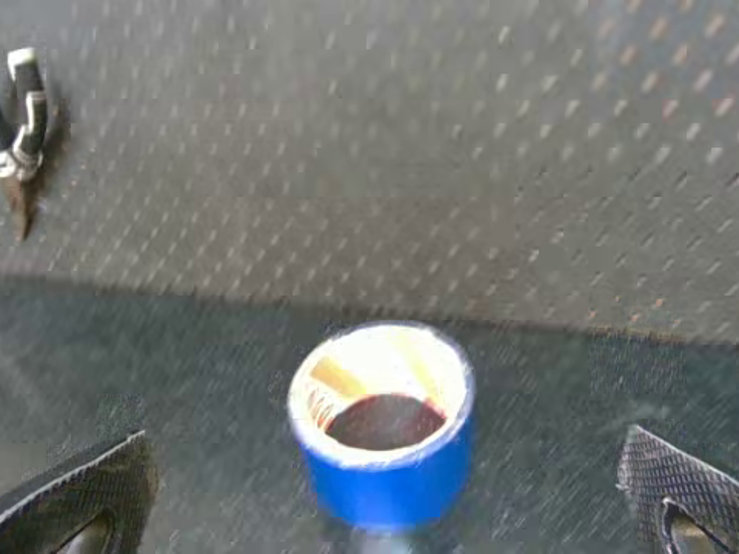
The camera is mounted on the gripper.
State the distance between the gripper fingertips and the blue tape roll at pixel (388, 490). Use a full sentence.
The straight-line distance between the gripper tips and the blue tape roll at pixel (388, 490) is 126 millimetres.
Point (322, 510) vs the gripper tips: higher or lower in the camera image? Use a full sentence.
In the camera image, point (322, 510) appears lower than the gripper tips.
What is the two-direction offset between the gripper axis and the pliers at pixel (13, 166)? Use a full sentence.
Aligning the claw with the pliers at pixel (13, 166) in the gripper's own frame takes 290 millimetres to the left and 29 millimetres down.
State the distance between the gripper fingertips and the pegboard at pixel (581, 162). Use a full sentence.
The straight-line distance between the gripper tips and the pegboard at pixel (581, 162) is 249 millimetres.
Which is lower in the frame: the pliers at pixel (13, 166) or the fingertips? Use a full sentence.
In the frame, the fingertips appear lower than the pliers at pixel (13, 166).
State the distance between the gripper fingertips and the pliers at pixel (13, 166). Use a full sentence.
The straight-line distance between the gripper tips and the pliers at pixel (13, 166) is 415 millimetres.
